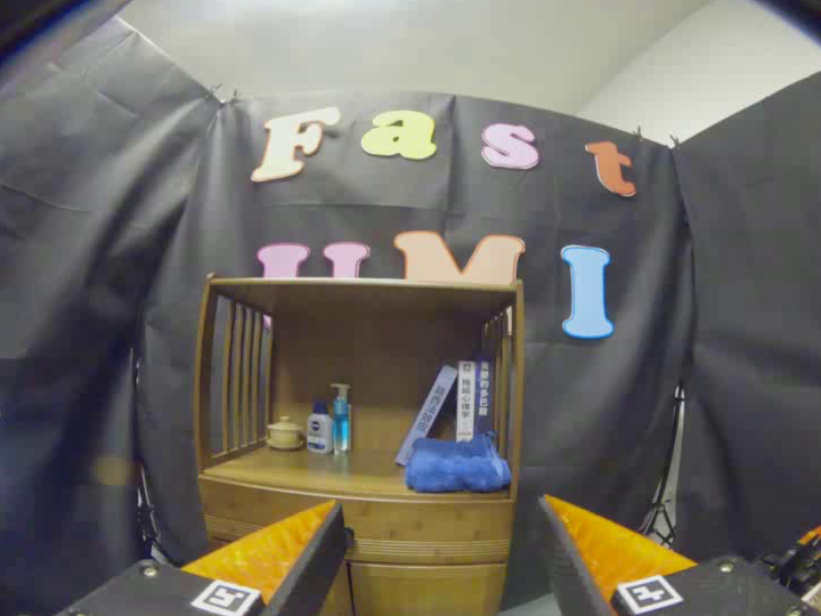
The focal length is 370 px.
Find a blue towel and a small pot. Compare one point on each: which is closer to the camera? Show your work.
Blue towel: at (453, 465), depth ~ 57.2 cm
Small pot: at (285, 437), depth ~ 79.3 cm
Compare the depths: 57.2 < 79.3
Closer: blue towel
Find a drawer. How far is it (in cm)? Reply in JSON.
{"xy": [442, 532], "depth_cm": 54.1}
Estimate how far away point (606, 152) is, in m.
1.094
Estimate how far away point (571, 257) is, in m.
1.025
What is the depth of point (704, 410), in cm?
98.0
